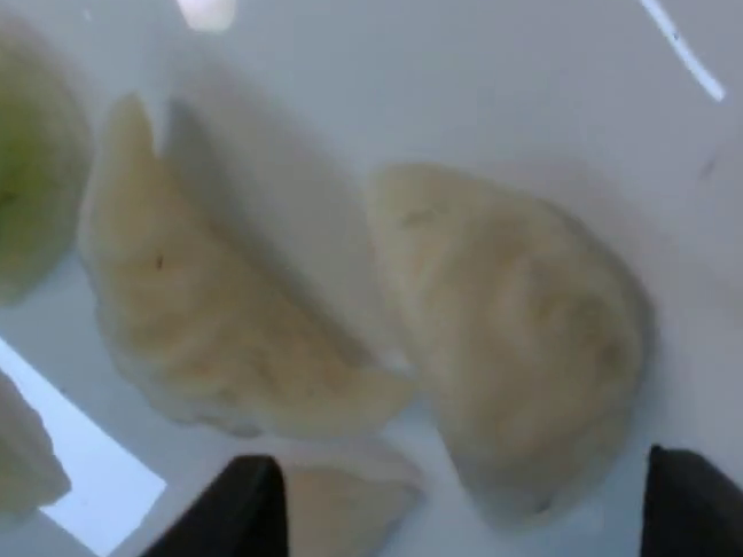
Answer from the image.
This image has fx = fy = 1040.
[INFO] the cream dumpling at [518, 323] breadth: 0.034 m
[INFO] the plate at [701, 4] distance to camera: 0.129 m
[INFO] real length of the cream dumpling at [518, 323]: 0.049 m
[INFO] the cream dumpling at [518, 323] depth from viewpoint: 0.141 m
